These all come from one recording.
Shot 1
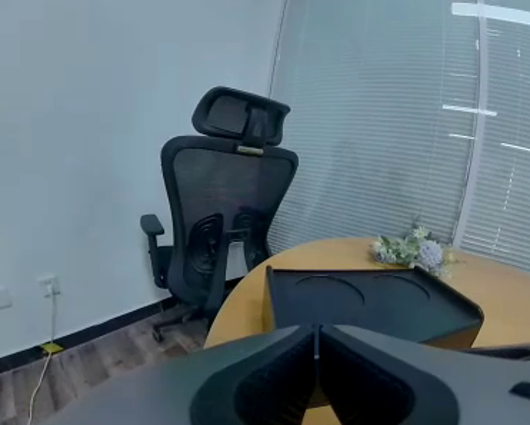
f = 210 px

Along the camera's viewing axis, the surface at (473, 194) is 589 mm out.
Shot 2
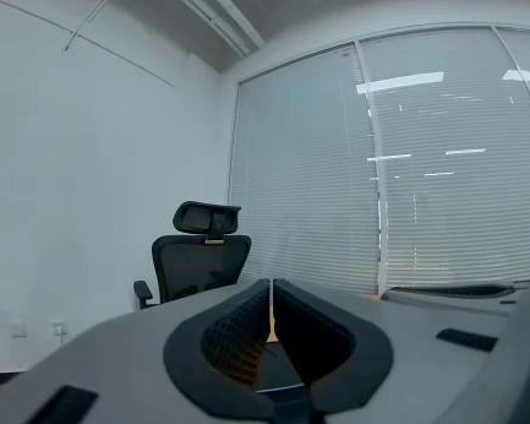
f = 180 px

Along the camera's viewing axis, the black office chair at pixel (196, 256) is 841 mm out.
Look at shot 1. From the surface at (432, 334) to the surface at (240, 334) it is 217 mm.
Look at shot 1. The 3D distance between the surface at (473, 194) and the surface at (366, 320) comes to 832 mm.
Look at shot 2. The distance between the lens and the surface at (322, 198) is 1059 mm.
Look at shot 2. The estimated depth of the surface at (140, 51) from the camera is 938 mm.
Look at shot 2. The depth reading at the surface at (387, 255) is 839 mm.
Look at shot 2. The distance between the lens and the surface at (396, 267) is 810 mm.
